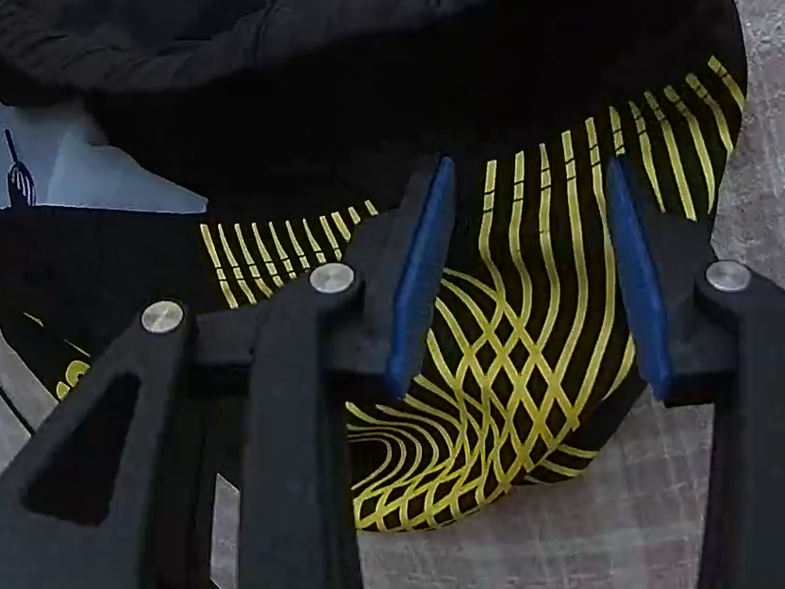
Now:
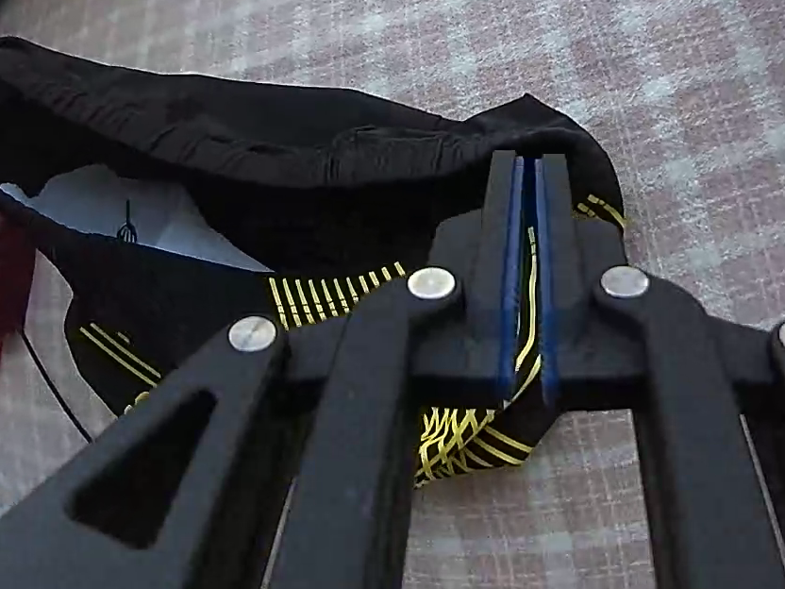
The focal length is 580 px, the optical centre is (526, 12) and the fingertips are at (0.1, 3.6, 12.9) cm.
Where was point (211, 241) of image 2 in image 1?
[122, 174]
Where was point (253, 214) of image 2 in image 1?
[171, 126]
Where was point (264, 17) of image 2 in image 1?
out of view
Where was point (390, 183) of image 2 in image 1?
[355, 42]
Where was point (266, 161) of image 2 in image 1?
[169, 63]
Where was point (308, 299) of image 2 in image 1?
[253, 251]
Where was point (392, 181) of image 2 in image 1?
[357, 39]
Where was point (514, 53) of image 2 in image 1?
out of view
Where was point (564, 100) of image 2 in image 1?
out of view
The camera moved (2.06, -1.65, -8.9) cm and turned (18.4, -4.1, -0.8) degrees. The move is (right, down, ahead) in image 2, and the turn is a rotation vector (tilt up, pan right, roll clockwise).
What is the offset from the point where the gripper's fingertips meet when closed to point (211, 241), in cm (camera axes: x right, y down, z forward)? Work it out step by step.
Same point in image 1: (122, 174)
Lens distortion: too large to triangulate
Depth by eye ≈ 21.2 cm
Right of the camera ≈ -13.8 cm
Down from the camera ≈ 10.0 cm
Offset = (right, down, depth) - fingertips = (-13.8, 10.0, 21.2) - (0.1, 3.6, 12.9) = (-13.9, 6.4, 8.3) cm
If I closed now, would that point be between the fingertips? no
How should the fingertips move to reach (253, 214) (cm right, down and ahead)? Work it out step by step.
Same point in image 1: (171, 126)
Lens distortion: too large to triangulate
Depth by eye ≈ 21.3 cm
Right of the camera ≈ -11.5 cm
Down from the camera ≈ 8.5 cm
Offset = (right, down, depth) - fingertips = (-11.5, 8.5, 21.3) - (0.1, 3.6, 12.9) = (-11.6, 4.9, 8.4) cm
If I closed now, would that point be between the fingertips? no
